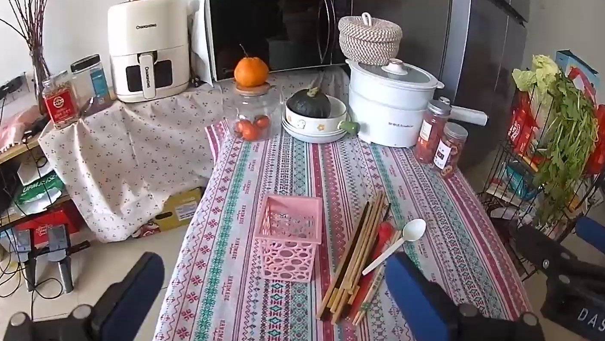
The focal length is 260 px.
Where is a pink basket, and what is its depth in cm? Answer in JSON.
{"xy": [296, 252], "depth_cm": 30.8}
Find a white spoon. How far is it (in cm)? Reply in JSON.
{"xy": [414, 229], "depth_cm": 40.4}
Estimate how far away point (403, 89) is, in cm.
49.3
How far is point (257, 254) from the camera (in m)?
0.389
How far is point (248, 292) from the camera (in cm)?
33.7
